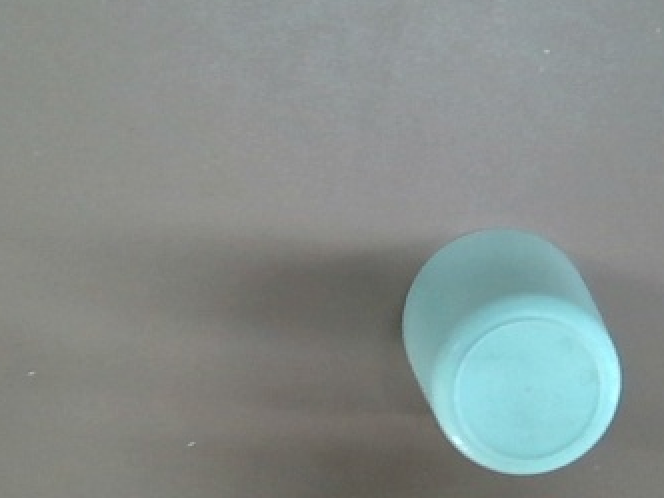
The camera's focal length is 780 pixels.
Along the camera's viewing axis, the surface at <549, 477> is 30.7 centimeters out.
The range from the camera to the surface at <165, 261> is 30.9 centimeters.
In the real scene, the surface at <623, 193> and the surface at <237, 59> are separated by 15.3 centimeters, point to point.
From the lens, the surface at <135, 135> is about 30.3 centimeters away.
